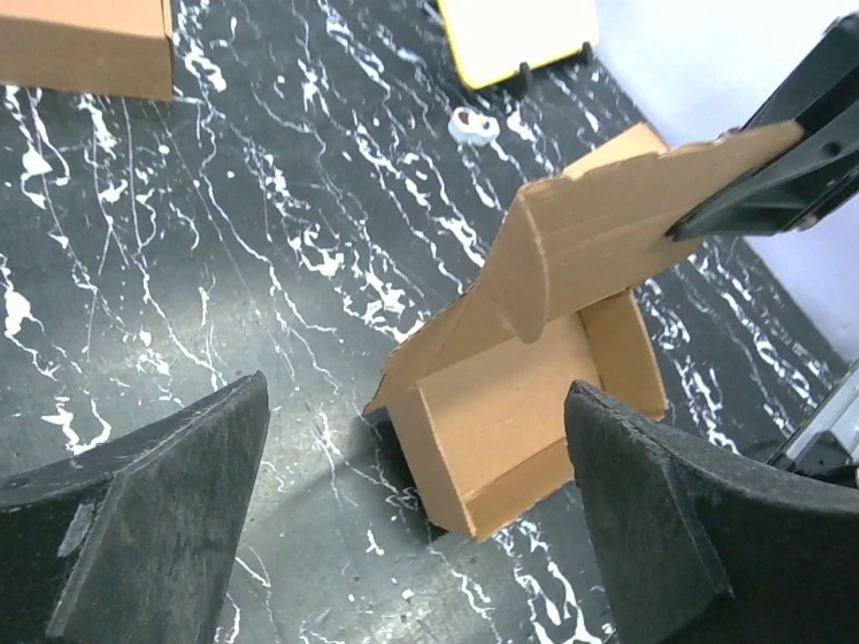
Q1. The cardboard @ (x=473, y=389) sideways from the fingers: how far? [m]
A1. It's 0.038 metres to the right.

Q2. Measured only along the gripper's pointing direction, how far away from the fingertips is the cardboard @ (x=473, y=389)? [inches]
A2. The cardboard @ (x=473, y=389) is 4.7 inches ahead.

